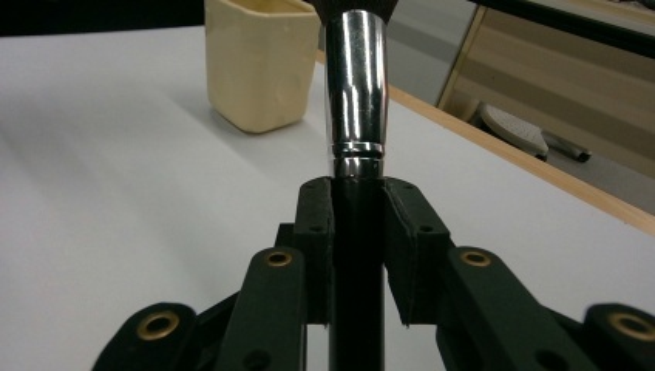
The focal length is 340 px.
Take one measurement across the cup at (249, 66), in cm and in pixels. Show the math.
Real size ≈ 9.6 cm
Opposite edges: (207, 66), (312, 66)
Apparent size = 312 − 207 = 105 px
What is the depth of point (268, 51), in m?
0.27
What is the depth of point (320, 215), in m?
0.07
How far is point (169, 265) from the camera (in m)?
0.20
